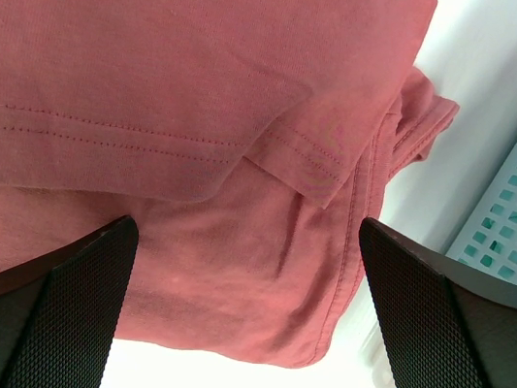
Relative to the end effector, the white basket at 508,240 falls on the right.
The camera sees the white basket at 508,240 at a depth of 22.4 centimeters.
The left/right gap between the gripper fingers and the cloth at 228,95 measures 0.6 centimeters left.
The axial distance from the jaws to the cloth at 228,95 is 3.3 centimeters.
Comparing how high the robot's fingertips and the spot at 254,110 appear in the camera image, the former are lower.
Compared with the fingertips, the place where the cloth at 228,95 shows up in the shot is higher.
